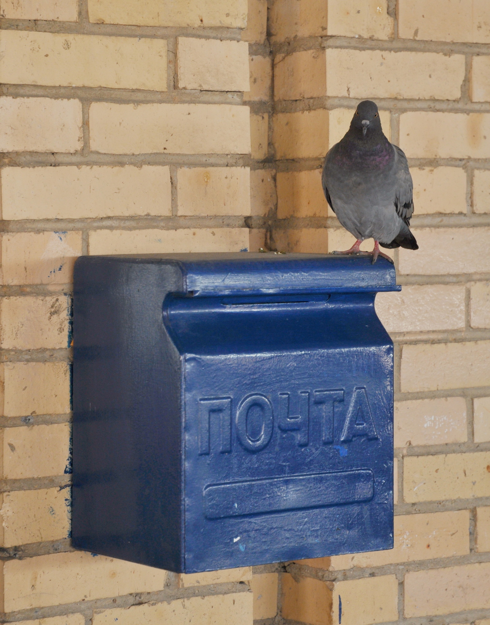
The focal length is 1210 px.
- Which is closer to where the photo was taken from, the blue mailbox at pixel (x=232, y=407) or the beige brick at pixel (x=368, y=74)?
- the blue mailbox
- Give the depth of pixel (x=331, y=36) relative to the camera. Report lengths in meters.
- 1.489 meters
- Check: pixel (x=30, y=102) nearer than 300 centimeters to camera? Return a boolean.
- true
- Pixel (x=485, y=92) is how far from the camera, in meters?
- 1.572 meters
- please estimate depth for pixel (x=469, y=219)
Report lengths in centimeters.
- 157.9 centimeters
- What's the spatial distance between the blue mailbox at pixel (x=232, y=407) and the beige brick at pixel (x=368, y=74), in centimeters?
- 51.9 centimeters
